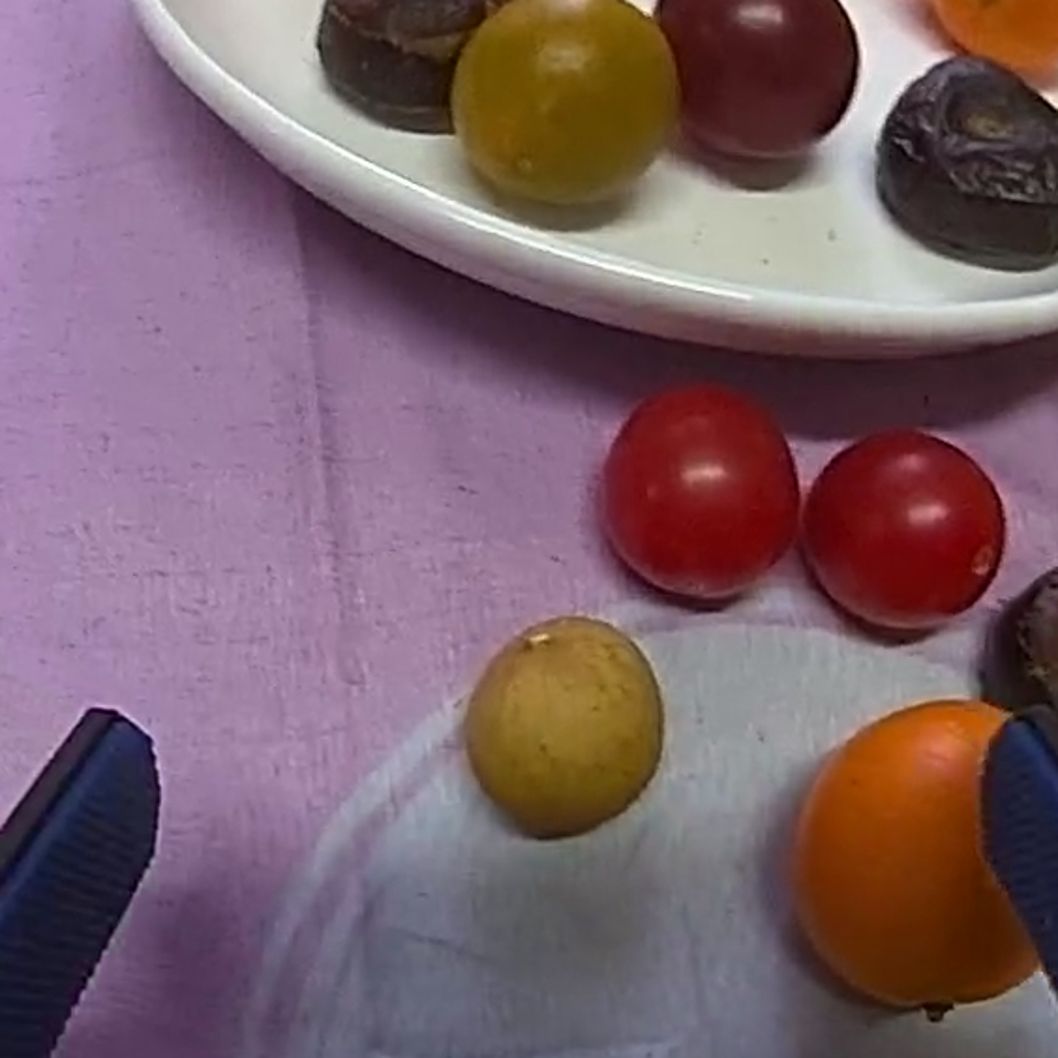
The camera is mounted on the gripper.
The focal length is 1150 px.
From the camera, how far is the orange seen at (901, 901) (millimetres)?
119 millimetres.
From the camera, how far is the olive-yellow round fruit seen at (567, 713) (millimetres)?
134 millimetres.
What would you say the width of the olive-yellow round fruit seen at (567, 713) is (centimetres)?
2.5 centimetres.
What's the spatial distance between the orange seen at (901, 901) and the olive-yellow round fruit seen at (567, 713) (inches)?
1.8 inches.
